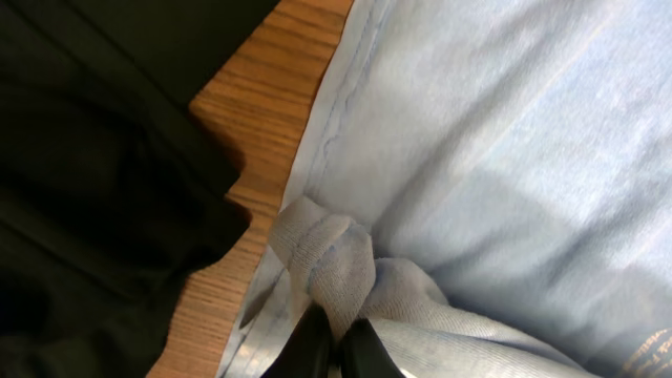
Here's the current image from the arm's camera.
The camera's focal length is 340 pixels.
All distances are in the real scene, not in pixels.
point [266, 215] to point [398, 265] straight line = 71 millimeters.
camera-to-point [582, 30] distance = 148 millimeters.
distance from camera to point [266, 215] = 172 millimeters.
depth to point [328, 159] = 165 millimeters.
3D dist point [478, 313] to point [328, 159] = 119 millimeters.
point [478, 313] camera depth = 187 millimeters.
